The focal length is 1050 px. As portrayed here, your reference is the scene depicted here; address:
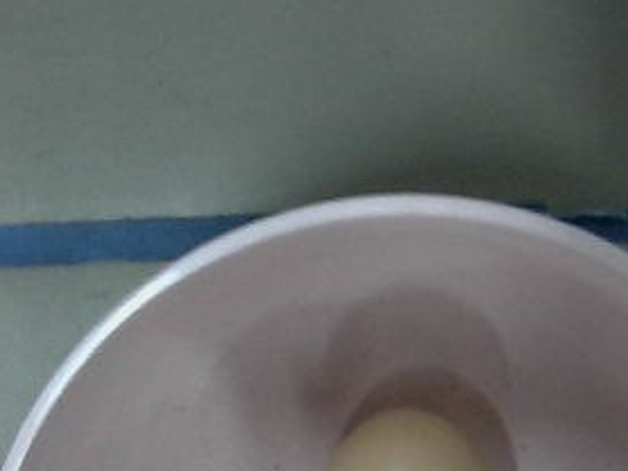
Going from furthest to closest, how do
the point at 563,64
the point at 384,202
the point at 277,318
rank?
1. the point at 563,64
2. the point at 277,318
3. the point at 384,202

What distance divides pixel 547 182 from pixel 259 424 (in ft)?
0.266

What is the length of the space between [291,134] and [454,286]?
2.20 inches

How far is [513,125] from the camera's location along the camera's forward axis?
227 mm

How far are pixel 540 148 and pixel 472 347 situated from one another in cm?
4.7

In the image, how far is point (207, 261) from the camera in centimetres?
17.9

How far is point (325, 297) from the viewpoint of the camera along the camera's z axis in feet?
0.658

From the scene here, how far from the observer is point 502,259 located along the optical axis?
184 mm

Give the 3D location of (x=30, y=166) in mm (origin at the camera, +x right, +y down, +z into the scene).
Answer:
(-62, -15, 235)

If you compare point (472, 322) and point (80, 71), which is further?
point (80, 71)

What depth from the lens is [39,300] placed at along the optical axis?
0.236m

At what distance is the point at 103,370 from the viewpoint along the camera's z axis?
0.179 metres

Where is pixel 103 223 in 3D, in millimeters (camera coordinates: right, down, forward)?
(-47, -3, 234)

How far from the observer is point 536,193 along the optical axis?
0.227 m

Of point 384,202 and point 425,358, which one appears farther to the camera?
point 425,358

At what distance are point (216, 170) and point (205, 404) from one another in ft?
0.173

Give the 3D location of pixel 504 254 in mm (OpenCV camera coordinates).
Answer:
(33, 3, 182)

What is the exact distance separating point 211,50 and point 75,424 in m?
0.091

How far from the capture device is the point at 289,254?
186 mm

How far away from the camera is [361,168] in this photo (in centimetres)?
23.0

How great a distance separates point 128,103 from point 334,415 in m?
0.082

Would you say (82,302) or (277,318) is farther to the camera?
(82,302)

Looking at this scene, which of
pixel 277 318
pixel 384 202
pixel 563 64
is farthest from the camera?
pixel 563 64
